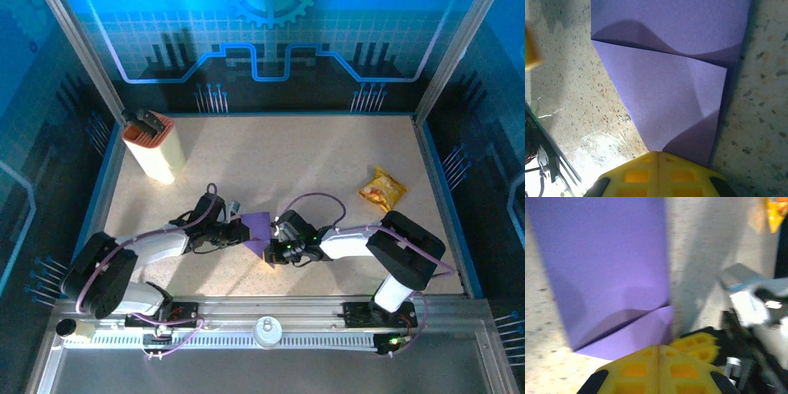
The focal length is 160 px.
Does the snack packet located at 776,211 appear on the right-hand side relative to the gripper? Reply YES or NO.
YES
What's the camera depth reading for the snack packet located at 776,211 in inches? No need to be exact. Digits only.
14
What vertical offset, in the gripper frame, lies between the snack packet located at 776,211 and the gripper's approach axis in inches? No need to be exact. Digits only. Positive means down.
-3
